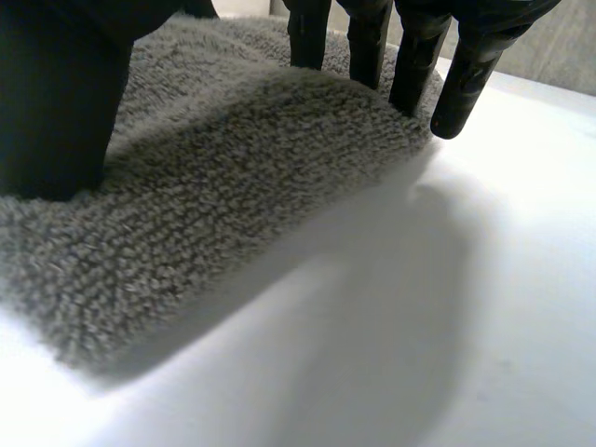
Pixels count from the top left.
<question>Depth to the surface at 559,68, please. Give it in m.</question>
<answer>0.50 m</answer>
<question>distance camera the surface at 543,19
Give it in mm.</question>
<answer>495 mm</answer>
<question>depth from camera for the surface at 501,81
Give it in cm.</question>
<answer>50 cm</answer>
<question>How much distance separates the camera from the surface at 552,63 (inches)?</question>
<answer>20 in</answer>
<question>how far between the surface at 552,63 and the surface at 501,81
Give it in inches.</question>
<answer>3 in</answer>
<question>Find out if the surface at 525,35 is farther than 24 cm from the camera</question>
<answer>yes</answer>
